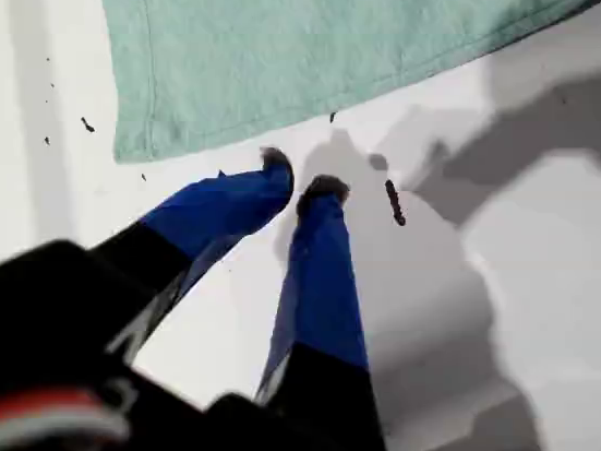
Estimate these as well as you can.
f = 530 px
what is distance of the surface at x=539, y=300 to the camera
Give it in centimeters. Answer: 17.2
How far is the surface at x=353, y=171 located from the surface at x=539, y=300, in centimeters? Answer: 7.5
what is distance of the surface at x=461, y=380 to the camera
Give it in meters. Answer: 0.186
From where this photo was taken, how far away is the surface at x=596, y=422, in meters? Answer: 0.168
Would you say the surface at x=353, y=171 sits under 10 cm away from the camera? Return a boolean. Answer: false
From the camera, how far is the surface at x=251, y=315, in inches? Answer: 8.9
